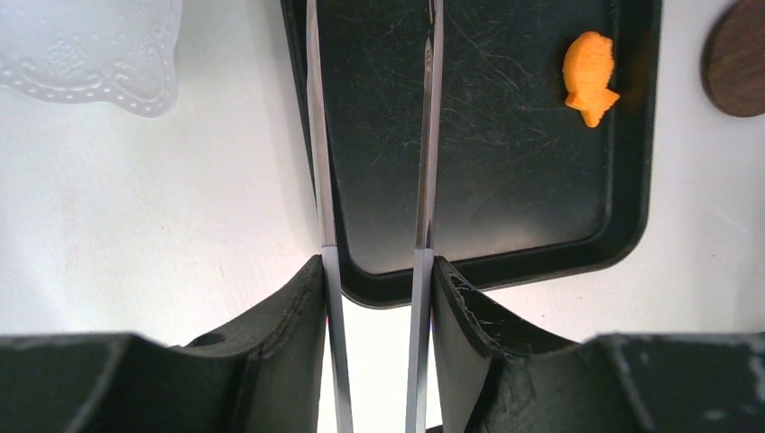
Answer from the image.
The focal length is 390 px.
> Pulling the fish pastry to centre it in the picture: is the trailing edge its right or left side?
Right
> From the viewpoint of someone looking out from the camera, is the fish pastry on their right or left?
Right
